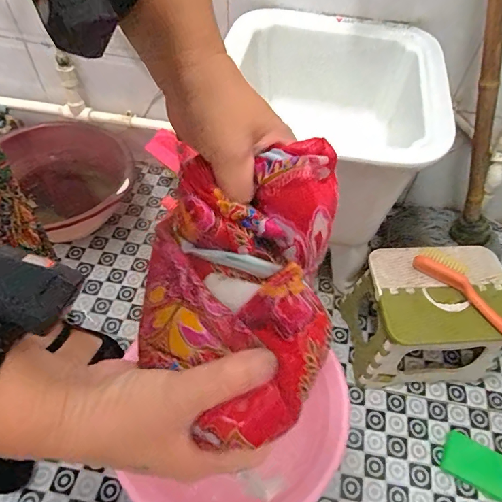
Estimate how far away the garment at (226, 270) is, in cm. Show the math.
Edge pixels: (268, 149), (254, 447)
Physical span ≈ 16.7 cm
Span in pixels = sqrt((268 - 254)^2 + (447 - 149)^2) = 298 px
Focal length ≈ 390 px
Depth = focal length * physical span / span in pixels = 390 * 16.7 / 298 = 21.9 cm
